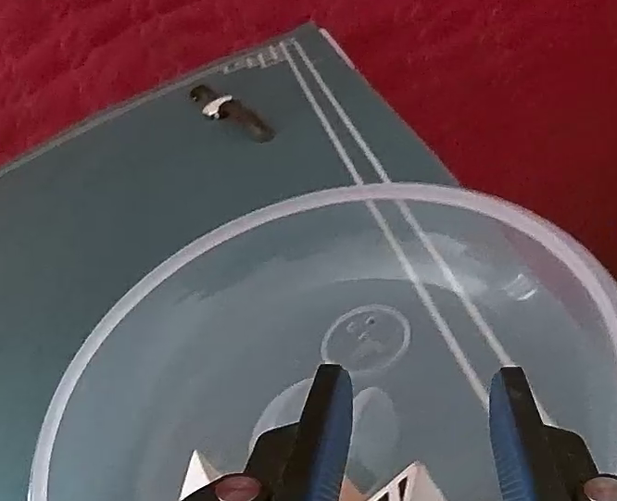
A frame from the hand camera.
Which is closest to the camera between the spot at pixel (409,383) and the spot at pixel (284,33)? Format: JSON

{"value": "spot at pixel (409,383)"}

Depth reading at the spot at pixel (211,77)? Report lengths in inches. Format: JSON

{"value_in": 24.0}

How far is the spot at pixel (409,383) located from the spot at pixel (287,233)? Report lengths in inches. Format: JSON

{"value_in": 3.8}

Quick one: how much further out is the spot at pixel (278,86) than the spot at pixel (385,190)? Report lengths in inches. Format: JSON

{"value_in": 10.1}

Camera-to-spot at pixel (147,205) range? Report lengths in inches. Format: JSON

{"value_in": 16.2}

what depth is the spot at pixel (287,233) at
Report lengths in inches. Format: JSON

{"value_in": 10.6}

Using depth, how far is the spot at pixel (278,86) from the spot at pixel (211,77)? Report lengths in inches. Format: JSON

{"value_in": 5.2}

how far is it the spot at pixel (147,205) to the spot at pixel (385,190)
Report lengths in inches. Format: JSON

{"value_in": 8.7}

